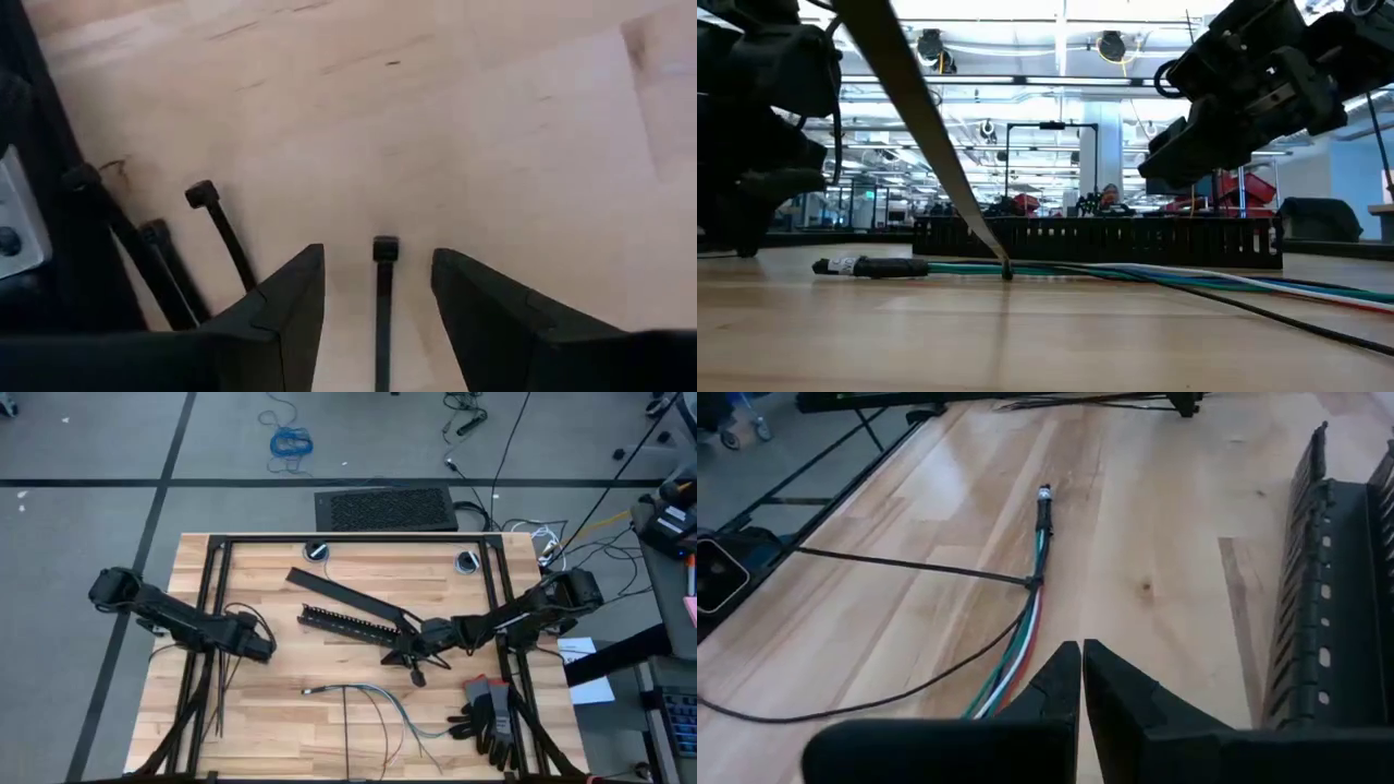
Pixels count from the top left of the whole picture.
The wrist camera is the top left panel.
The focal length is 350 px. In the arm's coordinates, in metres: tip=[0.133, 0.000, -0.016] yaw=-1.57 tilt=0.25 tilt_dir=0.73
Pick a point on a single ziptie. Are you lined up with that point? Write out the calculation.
Single ziptie: at (383, 300)
Spot straight below the gripper: (383, 261)
Error right in the image ≈ 0.001 m
Error up in the image ≈ -0.010 m
Image right, in the arm's axes = (cos(yaw), sin(yaw)) = (cos(-1.57), sin(-1.57)) = (0.001, -1.000)
Image up, in the arm's axes = (-sin(yaw), cos(yaw)) = (1.000, 0.001)
Move = error right · image right + error up · image up = 0.001 · (0.001, -1.000) + (-0.010) · (1.000, 0.001) = (-0.010, -0.001) m
Target = tip + move = (0.133, 0.000) + (-0.010, -0.001) = (0.123, -0.001) m
Length of the move = √((-0.010)² + (-0.001)²) = 0.010 m
Lined up (within 0.02 m)? 0.010 < 0.02, so yes
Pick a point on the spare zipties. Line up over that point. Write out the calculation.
Spare zipties: at (175, 267)
Spot straight below the gripper: (383, 261)
Error right in the image ≈ -0.068 m
Error up in the image ≈ -0.004 m
Image right, in the arm's axes = (cos(yaw), sin(yaw)) = (cos(-1.57), sin(-1.57)) = (0.001, -1.000)
Image up, in the arm's axes = (-sin(yaw), cos(yaw)) = (1.000, 0.001)
Move = error right · image right + error up · image up = -0.068 · (0.001, -1.000) + (-0.004) · (1.000, 0.001) = (-0.004, 0.068) m
Target = tip + move = (0.133, 0.000) + (-0.004, 0.068) = (0.129, 0.068) m
Length of the move = √((-0.004)² + 0.068²) = 0.068 m
Lined up already (within 0.02 m)? 0.068 ≥ 0.02, so no
